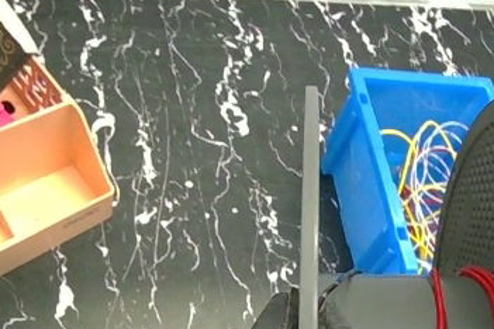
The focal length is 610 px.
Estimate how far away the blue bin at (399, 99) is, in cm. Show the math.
True size ~ 17.7 cm
Edge pixels: (350, 246), (427, 74)
Apparent size = sqrt((427 - 350)**2 + (246 - 74)**2) = 188 px
Depth = focal length * true size / apparent size = 610 * 17.7 / 188 = 57.4 cm
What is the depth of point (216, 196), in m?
0.570
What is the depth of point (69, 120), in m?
0.475
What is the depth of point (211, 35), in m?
0.668
